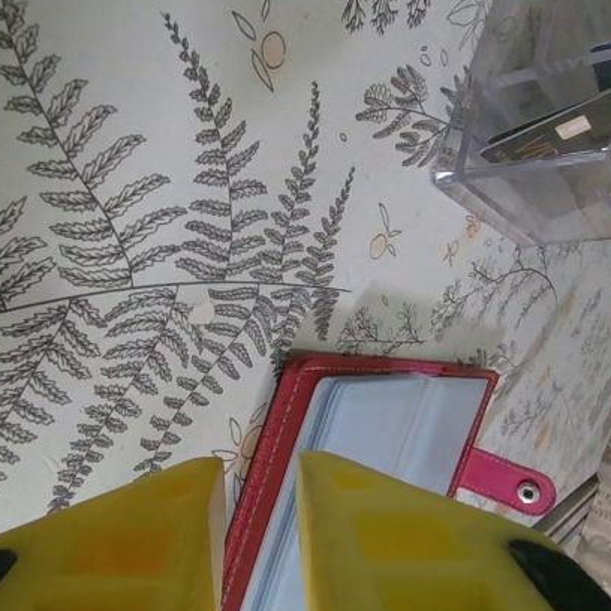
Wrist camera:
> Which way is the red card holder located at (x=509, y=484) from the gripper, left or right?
right
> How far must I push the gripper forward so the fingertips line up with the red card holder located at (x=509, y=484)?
roughly 137 mm
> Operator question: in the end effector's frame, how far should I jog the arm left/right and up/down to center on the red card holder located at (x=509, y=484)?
right: 122 mm; down: 143 mm
